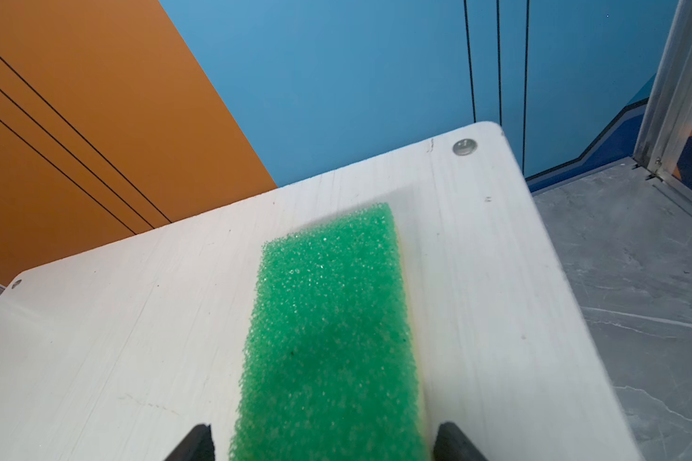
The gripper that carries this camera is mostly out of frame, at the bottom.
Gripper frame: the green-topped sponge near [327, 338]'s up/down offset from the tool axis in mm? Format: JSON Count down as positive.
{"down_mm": -9}
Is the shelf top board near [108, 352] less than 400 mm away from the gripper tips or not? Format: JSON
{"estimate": true}
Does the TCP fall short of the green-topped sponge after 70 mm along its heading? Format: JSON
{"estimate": false}
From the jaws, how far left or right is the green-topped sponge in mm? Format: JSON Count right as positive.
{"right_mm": 1}
